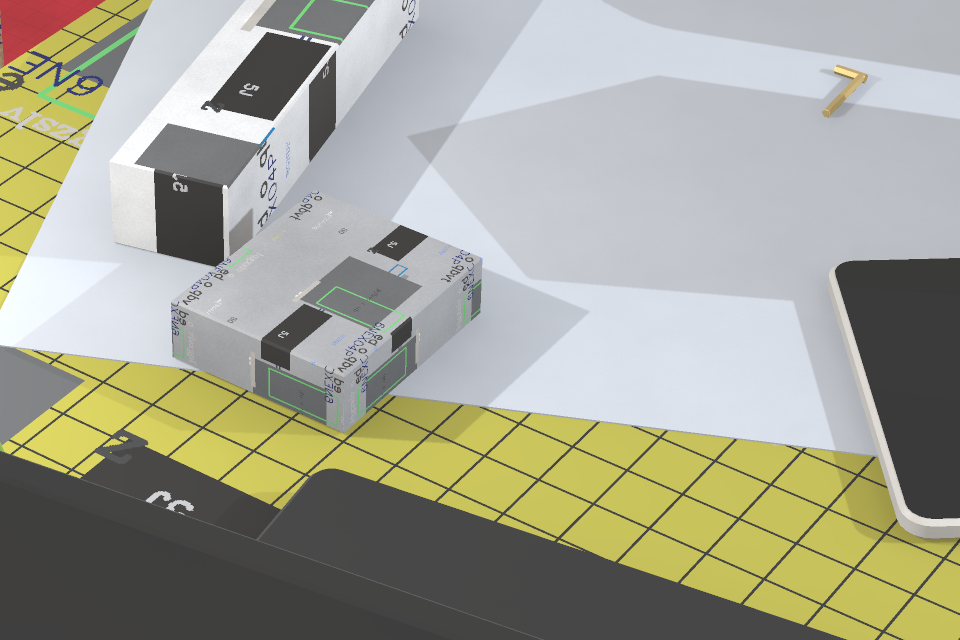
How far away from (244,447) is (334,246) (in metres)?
0.09

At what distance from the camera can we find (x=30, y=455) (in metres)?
1.02

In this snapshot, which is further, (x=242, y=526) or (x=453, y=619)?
(x=242, y=526)

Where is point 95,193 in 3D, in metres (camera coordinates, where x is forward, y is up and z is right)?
(1.139, 0.047, -0.142)

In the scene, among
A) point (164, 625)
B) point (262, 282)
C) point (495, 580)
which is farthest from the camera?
point (262, 282)

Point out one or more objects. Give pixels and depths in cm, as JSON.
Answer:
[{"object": "hex key", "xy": [848, 90], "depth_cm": 120.6}]

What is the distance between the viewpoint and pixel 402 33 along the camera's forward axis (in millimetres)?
1230

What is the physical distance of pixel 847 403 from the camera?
41.39 inches

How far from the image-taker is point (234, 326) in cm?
103.4

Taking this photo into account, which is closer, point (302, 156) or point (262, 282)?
point (262, 282)

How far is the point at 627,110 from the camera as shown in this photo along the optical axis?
119.6 cm

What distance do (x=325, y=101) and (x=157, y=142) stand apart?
0.273 feet

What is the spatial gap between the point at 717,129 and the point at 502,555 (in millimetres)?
279

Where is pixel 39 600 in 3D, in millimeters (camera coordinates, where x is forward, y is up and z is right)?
(712, -65, -102)

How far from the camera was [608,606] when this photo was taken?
0.95m

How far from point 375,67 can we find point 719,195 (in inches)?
5.96

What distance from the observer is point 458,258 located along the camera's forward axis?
3.509ft

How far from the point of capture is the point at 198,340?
104.7 cm
